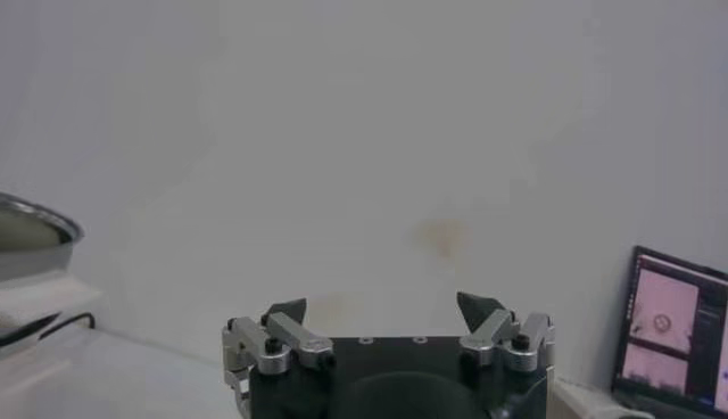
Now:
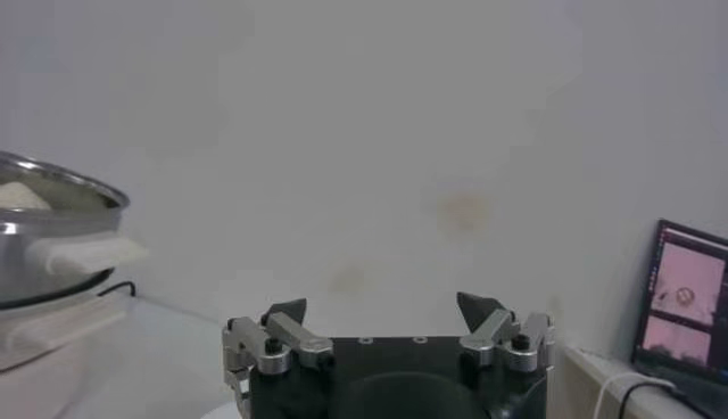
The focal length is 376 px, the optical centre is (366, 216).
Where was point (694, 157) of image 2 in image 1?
[666, 185]
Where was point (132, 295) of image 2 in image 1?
[91, 327]
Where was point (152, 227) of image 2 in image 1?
[116, 253]
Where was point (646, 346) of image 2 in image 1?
[625, 375]
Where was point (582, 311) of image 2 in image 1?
[562, 339]
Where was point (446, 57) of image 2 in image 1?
[424, 82]
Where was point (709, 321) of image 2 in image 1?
[686, 348]
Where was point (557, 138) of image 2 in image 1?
[535, 164]
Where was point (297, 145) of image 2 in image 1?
[272, 169]
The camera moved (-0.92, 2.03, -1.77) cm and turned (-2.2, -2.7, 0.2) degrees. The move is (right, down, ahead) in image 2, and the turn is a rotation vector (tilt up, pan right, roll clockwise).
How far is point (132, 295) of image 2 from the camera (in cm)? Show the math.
Match in image 1: (91, 327)
Lens distortion: small
Corrected for the turn = (91, 327) rotated by (2.2, 2.7, -0.2) degrees = (120, 309)
Disparity in y = 309 - 295 = 14 px
Pixels from centre = 309 - 216 = 93 px
Depth = (focal length × move down - pixels from centre × move ahead) / disparity = (376 × 2.03 - 93 × (-1.77)) / 14 = (763.28 - (-164.61)) / 14 = 927.89 / 14 = 66.3 cm
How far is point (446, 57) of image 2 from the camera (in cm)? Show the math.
Match in image 1: (424, 82)
Lens distortion: small
Corrected for the turn = (424, 82) rotated by (2.2, 2.7, -0.2) degrees = (443, 64)
Disparity in y = 64 - 57 = 7 px, too small to triangulate
Depth by eye ≈ 63.6 cm
